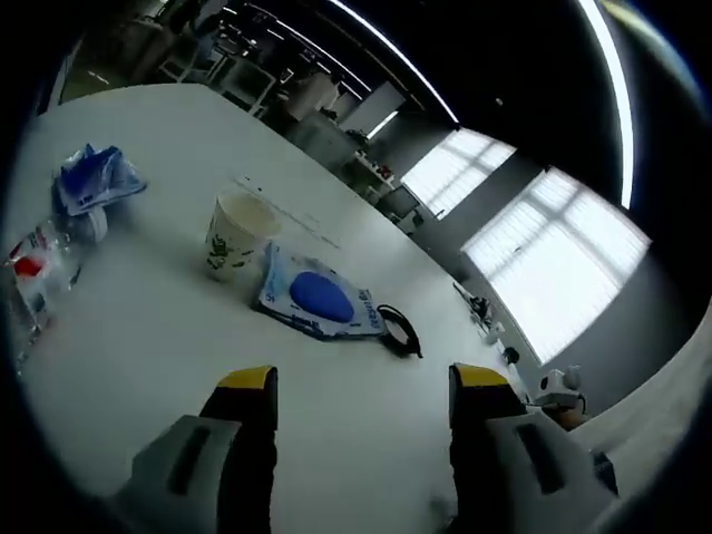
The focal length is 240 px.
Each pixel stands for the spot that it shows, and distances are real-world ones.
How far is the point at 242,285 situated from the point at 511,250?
2.734 meters

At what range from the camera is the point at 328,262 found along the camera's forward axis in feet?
1.418

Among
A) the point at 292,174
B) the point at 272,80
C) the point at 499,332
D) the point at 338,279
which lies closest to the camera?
the point at 338,279

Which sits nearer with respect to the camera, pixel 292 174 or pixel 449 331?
pixel 292 174

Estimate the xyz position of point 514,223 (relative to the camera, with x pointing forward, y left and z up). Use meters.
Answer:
(2.309, -1.881, 0.516)

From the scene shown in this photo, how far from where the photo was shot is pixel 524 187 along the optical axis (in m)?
2.326

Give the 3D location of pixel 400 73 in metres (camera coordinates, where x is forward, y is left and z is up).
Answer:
(3.778, -0.931, 4.244)

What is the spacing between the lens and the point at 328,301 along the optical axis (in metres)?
0.329

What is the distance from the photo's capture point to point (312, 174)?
0.763m

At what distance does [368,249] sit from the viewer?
64.5 centimetres

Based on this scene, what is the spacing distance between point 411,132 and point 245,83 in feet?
14.586

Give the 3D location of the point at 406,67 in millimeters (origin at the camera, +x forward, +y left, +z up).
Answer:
(3446, -985, 4095)

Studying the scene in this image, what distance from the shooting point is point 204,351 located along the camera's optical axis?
16.3cm

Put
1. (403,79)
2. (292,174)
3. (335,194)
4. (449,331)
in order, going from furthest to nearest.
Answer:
(403,79) > (335,194) > (449,331) > (292,174)

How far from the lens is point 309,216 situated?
1.677 ft

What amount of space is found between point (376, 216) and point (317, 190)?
39.3cm

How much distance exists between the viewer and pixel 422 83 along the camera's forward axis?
10.520ft

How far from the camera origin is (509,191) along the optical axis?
248.4cm

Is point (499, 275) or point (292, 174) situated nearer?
point (292, 174)

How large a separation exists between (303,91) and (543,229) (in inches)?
121.78

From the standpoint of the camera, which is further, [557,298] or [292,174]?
[557,298]

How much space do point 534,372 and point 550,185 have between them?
2210 millimetres

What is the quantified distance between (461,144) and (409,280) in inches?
159.73
